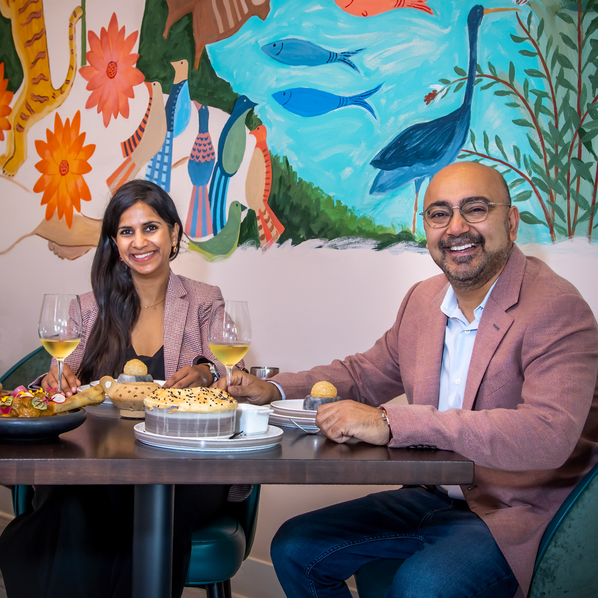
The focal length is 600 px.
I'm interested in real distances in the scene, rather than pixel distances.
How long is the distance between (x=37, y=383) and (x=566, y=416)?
1.45 metres

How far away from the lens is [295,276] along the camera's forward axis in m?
2.91

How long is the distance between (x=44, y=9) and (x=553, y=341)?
3793mm

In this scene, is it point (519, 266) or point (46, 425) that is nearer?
point (46, 425)

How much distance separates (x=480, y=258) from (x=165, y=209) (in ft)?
4.58

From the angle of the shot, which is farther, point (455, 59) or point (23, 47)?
point (23, 47)

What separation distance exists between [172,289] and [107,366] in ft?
1.36

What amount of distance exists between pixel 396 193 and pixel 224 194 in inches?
36.2

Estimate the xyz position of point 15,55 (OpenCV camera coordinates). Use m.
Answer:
(-1.86, -1.60, 3.95)

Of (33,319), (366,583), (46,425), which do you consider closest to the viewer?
(46,425)

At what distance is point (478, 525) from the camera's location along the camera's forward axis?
1.48 m

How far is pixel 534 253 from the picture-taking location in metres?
2.33

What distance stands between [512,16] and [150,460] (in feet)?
7.39

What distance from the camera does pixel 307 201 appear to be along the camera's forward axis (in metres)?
2.82

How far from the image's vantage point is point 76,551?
1.37 meters

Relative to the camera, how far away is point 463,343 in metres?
1.77

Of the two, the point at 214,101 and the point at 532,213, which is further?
the point at 214,101

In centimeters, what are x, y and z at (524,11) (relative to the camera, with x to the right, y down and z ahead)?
(88, -113, 235)

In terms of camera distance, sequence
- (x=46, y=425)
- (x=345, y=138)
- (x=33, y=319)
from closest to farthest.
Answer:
1. (x=46, y=425)
2. (x=345, y=138)
3. (x=33, y=319)

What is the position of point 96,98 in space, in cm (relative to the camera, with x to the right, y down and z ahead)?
(-121, -120, 359)

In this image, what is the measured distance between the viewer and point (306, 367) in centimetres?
288

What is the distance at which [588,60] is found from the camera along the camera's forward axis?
7.34ft

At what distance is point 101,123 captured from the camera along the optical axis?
11.7 feet
